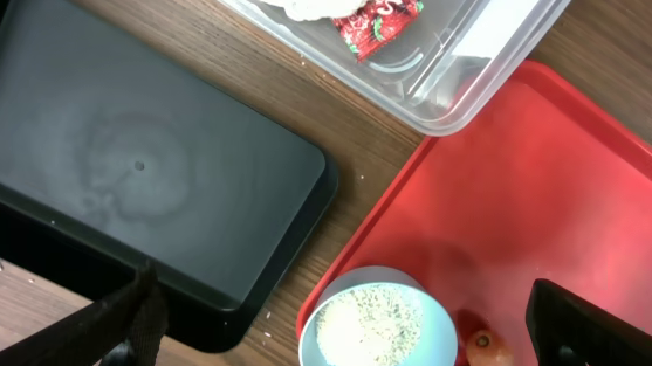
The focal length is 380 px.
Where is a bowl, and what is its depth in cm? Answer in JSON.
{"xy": [432, 357], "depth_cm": 31.4}
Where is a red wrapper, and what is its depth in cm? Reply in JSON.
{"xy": [370, 28], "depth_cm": 25.6}
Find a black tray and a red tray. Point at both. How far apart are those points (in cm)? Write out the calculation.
Black tray: at (132, 170), depth ≈ 29.3 cm
Red tray: at (539, 197), depth ≈ 31.0 cm
Offset across the image ≈ 32.4 cm
Depth offset = 31.0 - 29.3 = 1.7 cm
Distance = sqrt(offset across the image^2 + depth offset^2) = sqrt(32.4^2 + 1.7^2) = 32.4 cm
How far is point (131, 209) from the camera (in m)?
0.30
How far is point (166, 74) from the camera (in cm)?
27.7
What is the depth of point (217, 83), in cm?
28.1
